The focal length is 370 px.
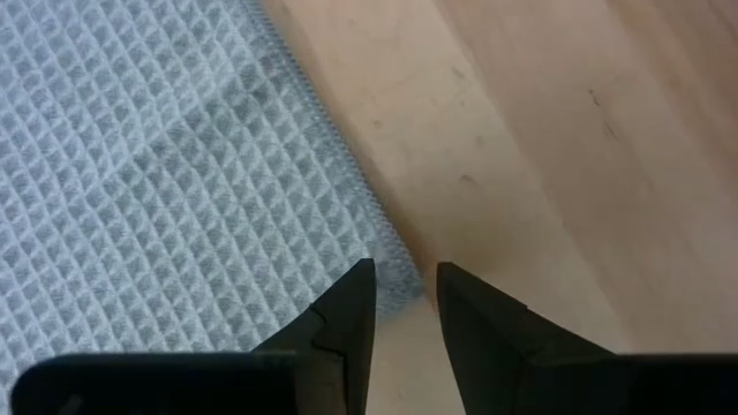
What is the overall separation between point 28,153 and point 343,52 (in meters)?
0.12

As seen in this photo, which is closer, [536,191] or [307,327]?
[307,327]

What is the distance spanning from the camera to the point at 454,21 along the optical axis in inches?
4.68

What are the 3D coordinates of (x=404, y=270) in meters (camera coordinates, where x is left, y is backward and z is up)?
(-0.010, -0.117, -0.018)

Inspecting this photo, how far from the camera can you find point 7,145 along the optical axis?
131 millimetres

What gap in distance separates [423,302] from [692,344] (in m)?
0.08

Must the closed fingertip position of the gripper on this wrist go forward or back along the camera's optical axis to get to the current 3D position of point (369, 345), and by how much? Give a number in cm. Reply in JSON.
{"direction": "back", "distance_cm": 1.9}

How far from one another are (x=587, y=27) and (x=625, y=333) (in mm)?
95

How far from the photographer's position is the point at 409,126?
0.390ft

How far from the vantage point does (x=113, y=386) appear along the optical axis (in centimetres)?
3.6

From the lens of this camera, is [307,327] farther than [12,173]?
No

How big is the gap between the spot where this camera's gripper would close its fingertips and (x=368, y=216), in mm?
23

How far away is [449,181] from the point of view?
11.7 centimetres

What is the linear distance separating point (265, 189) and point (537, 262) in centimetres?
8.9

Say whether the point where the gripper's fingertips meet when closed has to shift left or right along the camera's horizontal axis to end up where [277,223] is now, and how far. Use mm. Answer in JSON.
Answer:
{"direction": "left", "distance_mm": 41}

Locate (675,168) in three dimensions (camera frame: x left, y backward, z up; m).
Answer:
(-0.091, -0.111, 0.013)

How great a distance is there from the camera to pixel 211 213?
0.406 ft

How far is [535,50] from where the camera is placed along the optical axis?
0.12 m

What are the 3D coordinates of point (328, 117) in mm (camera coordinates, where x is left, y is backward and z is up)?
(14, -121, 31)

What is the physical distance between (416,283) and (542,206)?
0.04 meters

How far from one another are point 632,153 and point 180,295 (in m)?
0.15

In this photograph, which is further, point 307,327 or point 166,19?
point 166,19

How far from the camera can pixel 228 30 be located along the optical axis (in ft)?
0.41

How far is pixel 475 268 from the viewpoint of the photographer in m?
0.12

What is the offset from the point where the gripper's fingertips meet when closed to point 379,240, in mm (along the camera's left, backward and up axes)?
(8, -9, 10)
